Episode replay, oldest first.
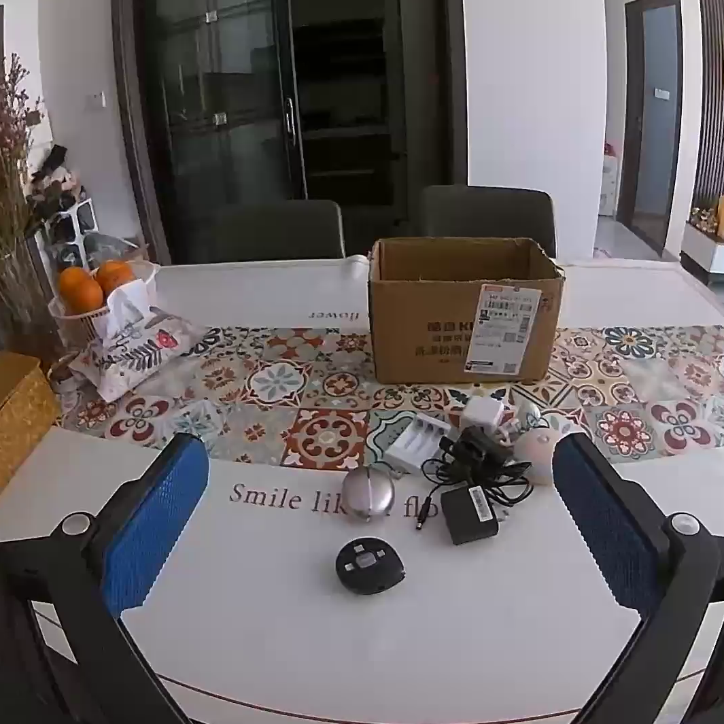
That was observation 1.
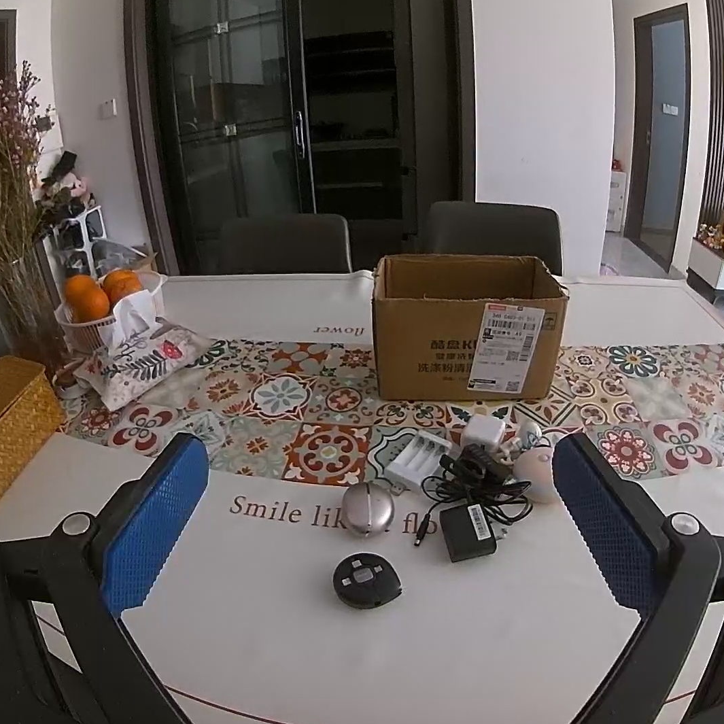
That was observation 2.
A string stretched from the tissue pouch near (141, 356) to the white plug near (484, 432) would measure 0.512 m.
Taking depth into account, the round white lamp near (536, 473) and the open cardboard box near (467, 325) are 0.186 m apart.
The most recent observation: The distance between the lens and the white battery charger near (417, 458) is 0.456 m.
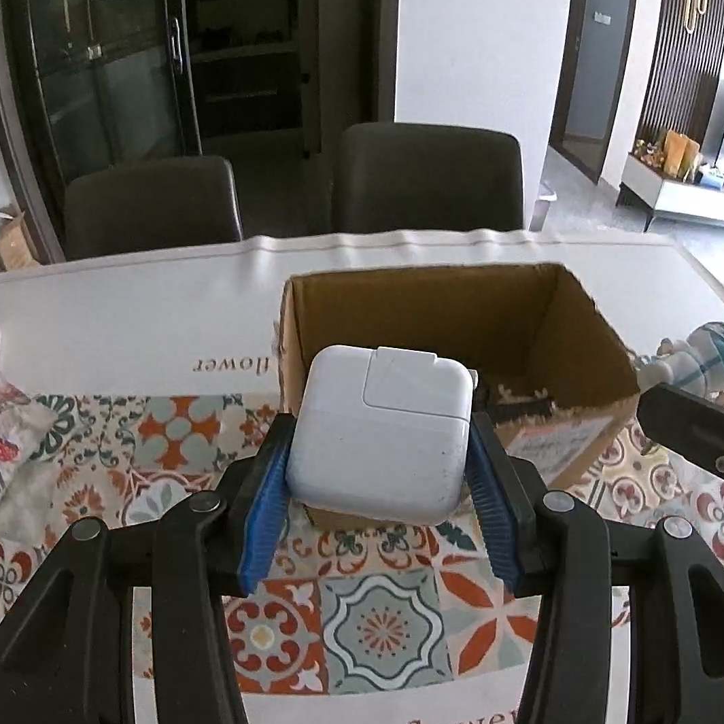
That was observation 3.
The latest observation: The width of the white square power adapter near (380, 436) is 0.044 m.
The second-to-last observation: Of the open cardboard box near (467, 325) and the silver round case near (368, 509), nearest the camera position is the silver round case.
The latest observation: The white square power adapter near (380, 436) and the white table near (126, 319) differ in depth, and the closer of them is the white square power adapter.
